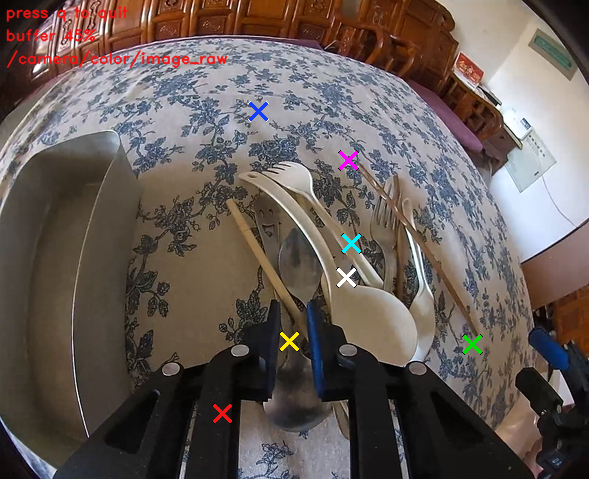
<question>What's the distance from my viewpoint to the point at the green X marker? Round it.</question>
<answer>I'd estimate 0.16 m.</answer>
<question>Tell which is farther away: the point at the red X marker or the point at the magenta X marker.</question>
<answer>The point at the magenta X marker is further.</answer>
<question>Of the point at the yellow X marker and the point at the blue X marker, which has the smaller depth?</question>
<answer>Should be the point at the yellow X marker.</answer>
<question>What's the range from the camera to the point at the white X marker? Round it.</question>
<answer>It's roughly 0.16 m from the lens.</answer>
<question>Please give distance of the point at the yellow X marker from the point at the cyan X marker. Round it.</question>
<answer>Just about 0.08 m.</answer>
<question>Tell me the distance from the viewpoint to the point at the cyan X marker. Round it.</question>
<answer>0.16 m, roughly.</answer>
